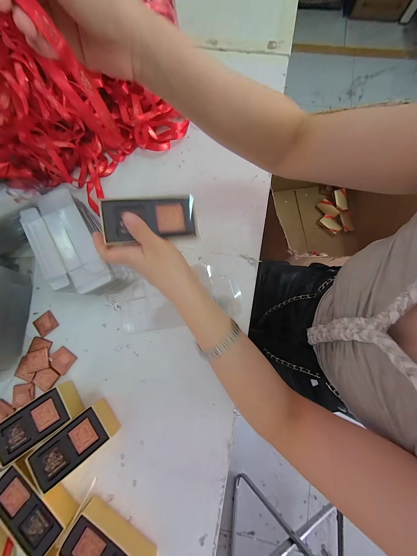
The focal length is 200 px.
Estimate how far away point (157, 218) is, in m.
0.246
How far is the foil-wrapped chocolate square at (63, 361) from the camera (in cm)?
33.5
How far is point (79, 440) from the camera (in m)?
0.278
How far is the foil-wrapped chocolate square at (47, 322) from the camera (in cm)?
34.8
